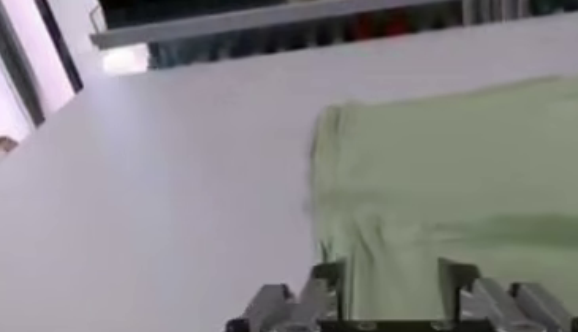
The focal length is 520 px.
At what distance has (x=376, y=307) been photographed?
0.973 feet

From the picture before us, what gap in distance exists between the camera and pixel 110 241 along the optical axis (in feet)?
1.378

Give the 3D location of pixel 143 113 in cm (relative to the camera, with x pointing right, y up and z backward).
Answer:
(-16.0, 6.0, -61.2)

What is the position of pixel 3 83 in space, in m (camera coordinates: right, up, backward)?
(-1.069, 0.318, -2.131)

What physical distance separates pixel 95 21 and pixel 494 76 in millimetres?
1031

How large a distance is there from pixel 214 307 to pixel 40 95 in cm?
202.5

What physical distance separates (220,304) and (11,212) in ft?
0.818

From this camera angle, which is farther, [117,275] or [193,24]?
[193,24]

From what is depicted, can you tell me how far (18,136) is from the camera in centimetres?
224.7

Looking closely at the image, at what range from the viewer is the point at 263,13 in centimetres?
117.1

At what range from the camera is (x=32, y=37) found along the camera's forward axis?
201.7 cm

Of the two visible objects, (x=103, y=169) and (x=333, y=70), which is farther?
(x=333, y=70)

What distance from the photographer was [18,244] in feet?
1.453

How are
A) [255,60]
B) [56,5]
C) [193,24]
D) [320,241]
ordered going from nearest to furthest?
1. [320,241]
2. [255,60]
3. [193,24]
4. [56,5]

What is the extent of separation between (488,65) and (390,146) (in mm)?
182

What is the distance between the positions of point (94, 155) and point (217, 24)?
72.4 cm

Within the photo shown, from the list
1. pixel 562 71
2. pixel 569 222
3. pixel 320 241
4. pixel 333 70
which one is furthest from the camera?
pixel 333 70

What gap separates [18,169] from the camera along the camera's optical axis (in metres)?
0.555

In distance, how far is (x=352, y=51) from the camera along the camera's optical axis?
2.106ft

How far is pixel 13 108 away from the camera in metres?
2.183

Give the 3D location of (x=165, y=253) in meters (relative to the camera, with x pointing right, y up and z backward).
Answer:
(-0.086, -0.062, -0.392)

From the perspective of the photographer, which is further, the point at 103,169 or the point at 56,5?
the point at 56,5

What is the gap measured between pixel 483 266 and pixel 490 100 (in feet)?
0.717
